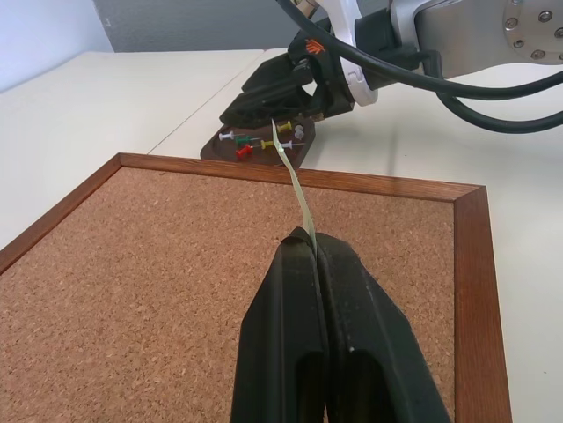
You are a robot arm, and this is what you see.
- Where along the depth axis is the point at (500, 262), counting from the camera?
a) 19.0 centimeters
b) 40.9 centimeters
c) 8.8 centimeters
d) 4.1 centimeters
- a
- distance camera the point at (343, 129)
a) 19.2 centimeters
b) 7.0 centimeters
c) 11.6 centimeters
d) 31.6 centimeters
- d
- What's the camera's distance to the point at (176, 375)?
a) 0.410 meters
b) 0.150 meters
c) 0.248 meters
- b
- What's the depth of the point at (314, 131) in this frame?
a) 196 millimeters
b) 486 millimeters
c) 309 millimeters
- c
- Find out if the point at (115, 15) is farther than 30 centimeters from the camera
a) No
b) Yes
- b
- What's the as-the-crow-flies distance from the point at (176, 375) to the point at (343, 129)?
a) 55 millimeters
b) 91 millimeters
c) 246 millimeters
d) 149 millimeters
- c
